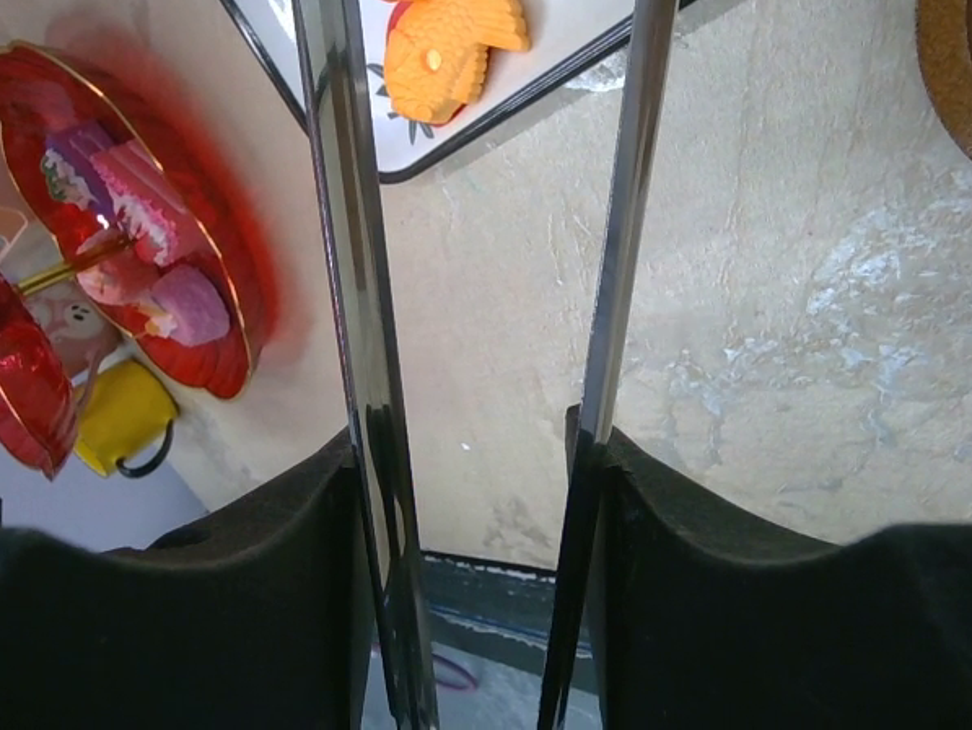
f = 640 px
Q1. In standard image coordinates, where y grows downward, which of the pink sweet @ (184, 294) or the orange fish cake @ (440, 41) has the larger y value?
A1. The pink sweet

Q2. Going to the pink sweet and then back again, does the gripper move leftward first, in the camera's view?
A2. Yes

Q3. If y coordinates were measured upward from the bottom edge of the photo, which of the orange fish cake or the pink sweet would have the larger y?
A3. The orange fish cake

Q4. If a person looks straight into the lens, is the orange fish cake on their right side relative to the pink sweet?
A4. No

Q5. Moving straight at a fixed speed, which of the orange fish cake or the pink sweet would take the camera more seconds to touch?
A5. The pink sweet

